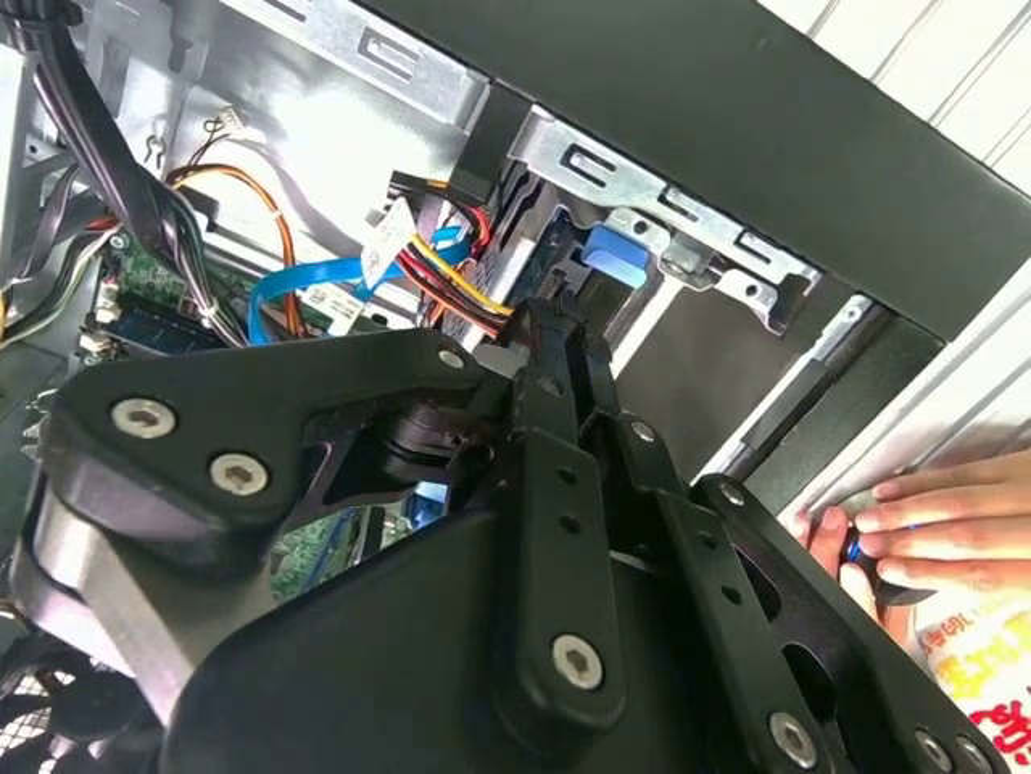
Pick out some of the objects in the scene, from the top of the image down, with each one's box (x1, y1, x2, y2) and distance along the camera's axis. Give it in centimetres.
1. black cable bundle: [0, 0, 245, 347], 18.5 cm
2. orange wire: [172, 164, 304, 339], 28.1 cm
3. black cable bundle: [19, 164, 81, 279], 21.7 cm
4. blue plastic latch: [583, 226, 649, 289], 15.7 cm
5. blue flat cable: [248, 229, 470, 345], 19.7 cm
6. black cable bundle: [5, 235, 97, 340], 30.9 cm
7. green circuit board: [111, 237, 332, 331], 30.7 cm
8. green circuit board: [272, 518, 335, 603], 41.2 cm
9. black cooling fan: [0, 632, 161, 774], 32.5 cm

